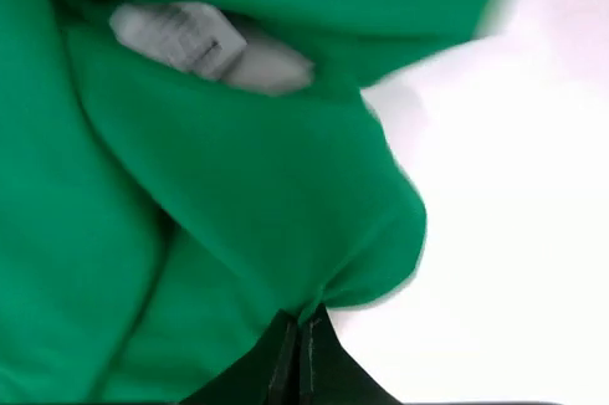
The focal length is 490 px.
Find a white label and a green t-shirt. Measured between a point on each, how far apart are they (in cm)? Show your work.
White label: at (187, 36), depth ≈ 17.2 cm
Green t-shirt: at (128, 210), depth ≈ 17.5 cm
Difference in the image plane ≈ 6.5 cm
Depth difference = 17.5 − 17.2 = 0.3 cm
Straight-line distance = √(difference in the image plane² + depth difference²) = √(6.5² + 0.3²) = 6.5 cm
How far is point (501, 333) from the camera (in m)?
0.21
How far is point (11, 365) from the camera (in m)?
0.20
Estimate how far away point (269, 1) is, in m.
0.17
